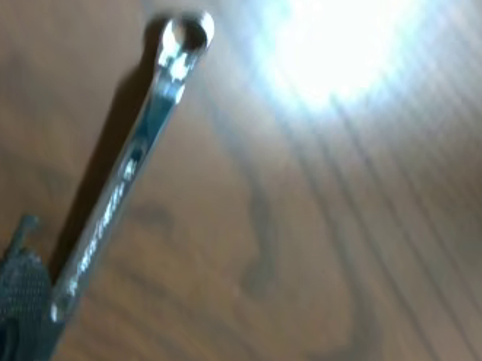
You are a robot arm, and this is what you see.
Query: Need to align with the silver shaft located at (190, 28): what's my horizontal and vertical correction?
a. right 3.1 cm; down 2.7 cm b. left 3.1 cm; up 2.7 cm c. left 3.1 cm; down 2.7 cm d. right 3.1 cm; up 2.7 cm
Result: b
Query: how far ahead of the gripper tips is the silver shaft located at (190, 28) along its axis
a. 21.0 cm b. 10.2 cm
Result: b
